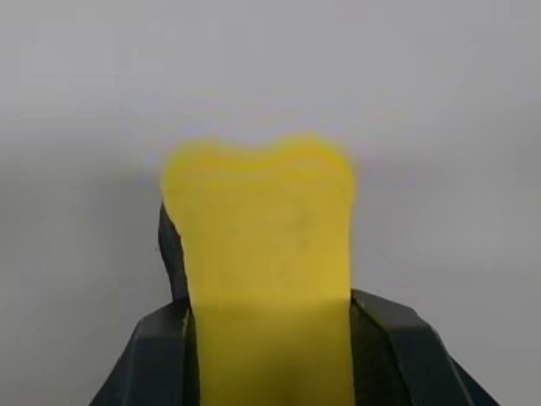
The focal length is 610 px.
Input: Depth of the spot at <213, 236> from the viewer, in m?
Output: 0.093m
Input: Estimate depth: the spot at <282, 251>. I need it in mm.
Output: 93mm
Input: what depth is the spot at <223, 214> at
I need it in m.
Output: 0.094m
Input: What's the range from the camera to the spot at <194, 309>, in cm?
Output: 8.7cm
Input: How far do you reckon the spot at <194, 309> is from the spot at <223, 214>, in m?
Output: 0.016m
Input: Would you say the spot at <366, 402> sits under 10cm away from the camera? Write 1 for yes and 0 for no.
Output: 1
